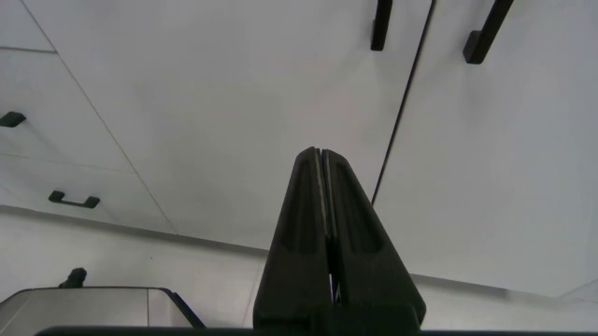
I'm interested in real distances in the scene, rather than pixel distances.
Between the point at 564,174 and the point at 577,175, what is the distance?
1.5 centimetres

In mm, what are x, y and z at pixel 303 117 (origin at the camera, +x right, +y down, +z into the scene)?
(6, -68, 392)

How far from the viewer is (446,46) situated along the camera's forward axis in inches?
11.71

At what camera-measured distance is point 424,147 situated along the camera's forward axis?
16.01 inches

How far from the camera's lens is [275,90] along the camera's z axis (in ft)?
1.193

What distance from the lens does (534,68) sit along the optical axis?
305 millimetres

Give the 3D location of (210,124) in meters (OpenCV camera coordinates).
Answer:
(-0.120, -0.062, 0.420)

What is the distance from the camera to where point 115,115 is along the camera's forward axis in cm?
42.6

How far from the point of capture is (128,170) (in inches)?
21.05

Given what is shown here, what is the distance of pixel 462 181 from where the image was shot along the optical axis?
452mm

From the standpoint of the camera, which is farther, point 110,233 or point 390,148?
point 110,233

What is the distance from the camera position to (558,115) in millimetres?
345

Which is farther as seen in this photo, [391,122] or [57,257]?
[57,257]

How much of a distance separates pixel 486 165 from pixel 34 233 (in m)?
1.042

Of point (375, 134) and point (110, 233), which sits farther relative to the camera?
point (110, 233)

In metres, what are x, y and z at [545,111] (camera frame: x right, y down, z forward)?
(0.278, -0.067, 0.343)

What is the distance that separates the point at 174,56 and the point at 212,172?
21.2cm

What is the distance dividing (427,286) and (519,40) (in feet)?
2.004

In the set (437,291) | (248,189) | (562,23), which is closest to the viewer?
(562,23)

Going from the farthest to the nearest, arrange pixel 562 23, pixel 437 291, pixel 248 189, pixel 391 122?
pixel 437 291 > pixel 248 189 > pixel 391 122 > pixel 562 23

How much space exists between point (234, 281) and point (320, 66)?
1.898ft

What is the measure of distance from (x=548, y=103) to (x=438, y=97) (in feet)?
0.386

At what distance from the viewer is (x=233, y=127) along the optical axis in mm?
420
